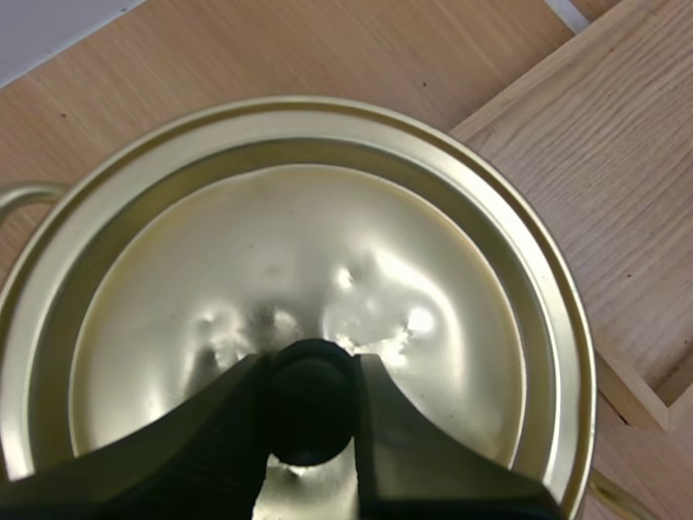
[request] Out of pixel (x=678, y=234) and pixel (x=51, y=320), which one is the farther away?
[reply] pixel (x=678, y=234)
[request] Any idea how far the black knob at (x=311, y=407) is from pixel (x=678, y=234)?
[reply] 8.2 inches
[request] Please verify whether the lens is less than 4 inches from pixel (x=686, y=347).
[reply] no
[request] From where this photo was taken, how far away is the black knob at (x=311, y=407)?
[reply] 4.4 inches
[request] If I'm looking through this camera, how far away is pixel (x=388, y=60)?
[reply] 9.1 inches
[request] Is pixel (x=590, y=291) nearer the camera than pixel (x=220, y=178) is?
[reply] no
[request] What's the distance from my viewpoint to pixel (x=637, y=194)?
[reply] 8.7 inches
